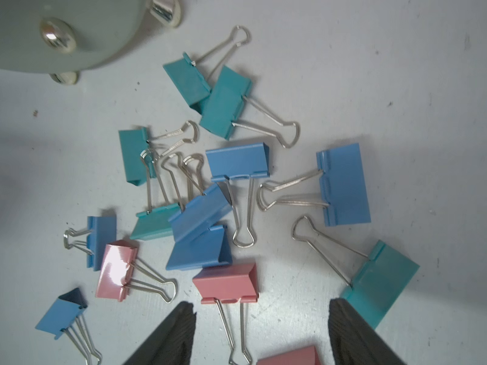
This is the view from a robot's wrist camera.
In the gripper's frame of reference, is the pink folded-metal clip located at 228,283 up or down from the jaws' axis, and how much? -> 3.9cm down
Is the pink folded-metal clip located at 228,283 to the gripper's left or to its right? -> left
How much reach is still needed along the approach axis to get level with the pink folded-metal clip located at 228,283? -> approximately 4.6cm
